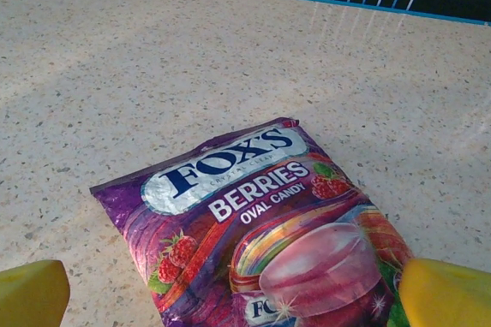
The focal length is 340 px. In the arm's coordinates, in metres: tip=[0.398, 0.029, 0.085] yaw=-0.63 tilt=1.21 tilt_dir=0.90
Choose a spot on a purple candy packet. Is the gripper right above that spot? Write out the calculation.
Purple candy packet: pixel (254, 234)
Where the gripper would land: (222, 325)
Gap right in the image ≈ 0.012 m
Gap up in the image ≈ 0.035 m
Image right, in the arm's axes = (cos(yaw), sin(yaw)) = (cos(-0.63), sin(-0.63)) = (0.808, -0.589)
Image up, in the arm's axes = (-sin(yaw), cos(yaw)) = (0.589, 0.808)
Move = gap right · image right + gap up · image up = 0.012 · (0.808, -0.589) + 0.035 · (0.589, 0.808) = (0.030, 0.021) m
Target = tip + move = (0.398, 0.029) + (0.030, 0.021) = (0.428, 0.050) m
Length of the move = √(0.030² + 0.021²) = 0.037 m
Lined up (within 0.02 m)? 0.037 ≥ 0.02, so no
